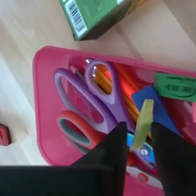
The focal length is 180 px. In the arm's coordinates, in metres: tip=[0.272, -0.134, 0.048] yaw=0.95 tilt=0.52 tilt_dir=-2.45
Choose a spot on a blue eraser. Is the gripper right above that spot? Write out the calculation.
Blue eraser: pixel (162, 117)
Going straight down, the gripper lands at: (160, 113)
Offset right in the image ~ 0.002 m
Offset up in the image ~ -0.004 m
Image right, in the arm's axes = (cos(yaw), sin(yaw)) = (cos(0.95), sin(0.95)) = (0.582, 0.813)
Image up, in the arm's axes = (-sin(yaw), cos(yaw)) = (-0.813, 0.582)
Move = offset right * image right + offset up * image up = 0.002 * (0.582, 0.813) + (-0.004) * (-0.813, 0.582) = (0.004, -0.001) m
Target = tip + move = (0.272, -0.134) + (0.004, -0.001) = (0.276, -0.135) m
Distance to move = sqrt(0.004**2 + (-0.001)**2) = 0.004 m
Lined up (within 0.02 m)? 0.004 < 0.02, so yes
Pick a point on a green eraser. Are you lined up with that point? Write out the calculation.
Green eraser: pixel (182, 89)
Going straight down, the gripper lands at: (160, 113)
Offset right in the image ~ 0.015 m
Offset up in the image ~ 0.020 m
Image right, in the arm's axes = (cos(yaw), sin(yaw)) = (cos(0.95), sin(0.95)) = (0.582, 0.813)
Image up, in the arm's axes = (-sin(yaw), cos(yaw)) = (-0.813, 0.582)
Move = offset right * image right + offset up * image up = 0.015 * (0.582, 0.813) + 0.020 * (-0.813, 0.582) = (-0.008, 0.024) m
Target = tip + move = (0.272, -0.134) + (-0.008, 0.024) = (0.264, -0.110) m
Distance to move = sqrt((-0.008)**2 + 0.024**2) = 0.025 m
Lined up (within 0.02 m)? 0.025 >= 0.02, so no
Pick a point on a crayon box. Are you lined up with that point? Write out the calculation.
Crayon box: pixel (96, 15)
Going straight down, the gripper lands at: (160, 113)
Offset right in the image ~ -0.054 m
Offset up in the image ~ 0.078 m
Image right, in the arm's axes = (cos(yaw), sin(yaw)) = (cos(0.95), sin(0.95)) = (0.582, 0.813)
Image up, in the arm's axes = (-sin(yaw), cos(yaw)) = (-0.813, 0.582)
Move = offset right * image right + offset up * image up = -0.054 * (0.582, 0.813) + 0.078 * (-0.813, 0.582) = (-0.095, 0.001) m
Target = tip + move = (0.272, -0.134) + (-0.095, 0.001) = (0.177, -0.133) m
Distance to move = sqrt((-0.095)**2 + 0.001**2) = 0.095 m
Lined up (within 0.02 m)? 0.095 >= 0.02, so no
